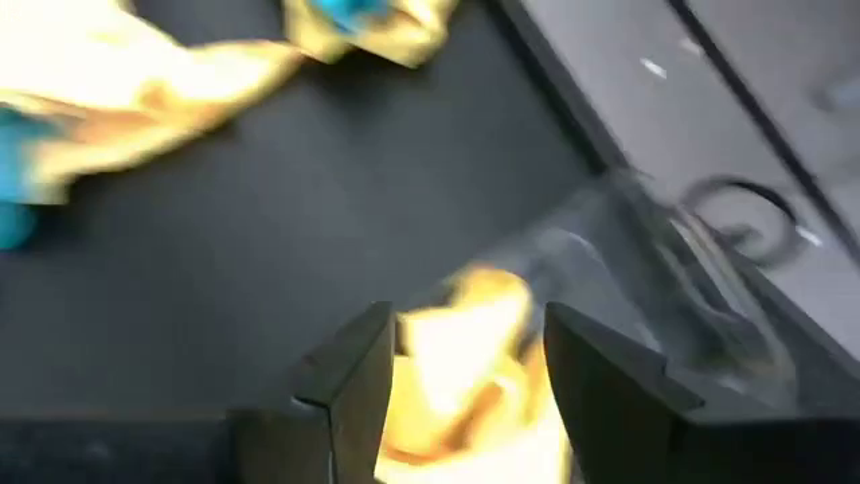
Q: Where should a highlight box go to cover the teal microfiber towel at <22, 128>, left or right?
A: left
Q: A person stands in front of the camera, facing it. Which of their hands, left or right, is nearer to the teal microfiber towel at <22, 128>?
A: right
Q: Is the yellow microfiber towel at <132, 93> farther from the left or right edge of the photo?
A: right
